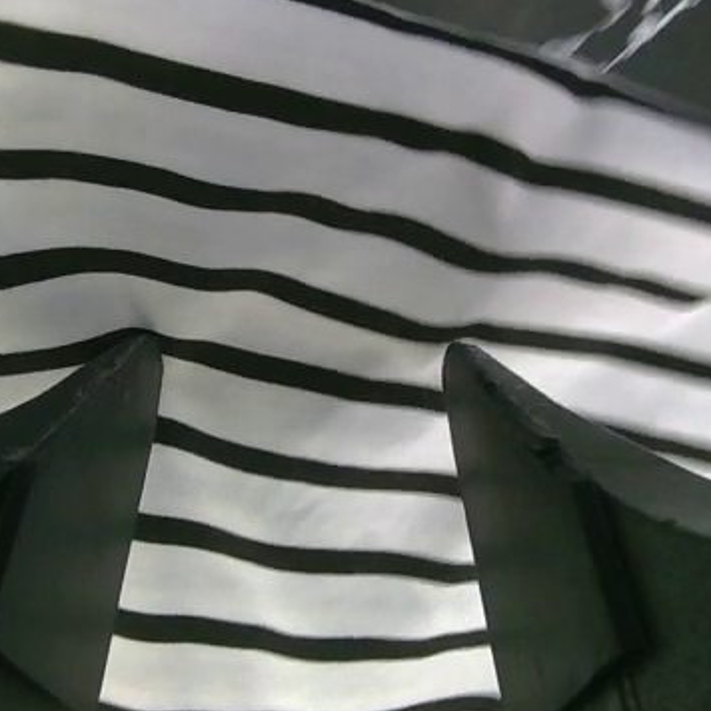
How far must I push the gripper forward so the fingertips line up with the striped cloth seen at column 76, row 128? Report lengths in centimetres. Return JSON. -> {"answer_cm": 1.7}
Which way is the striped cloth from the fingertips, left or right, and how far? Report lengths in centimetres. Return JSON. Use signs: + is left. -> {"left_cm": 3.6}
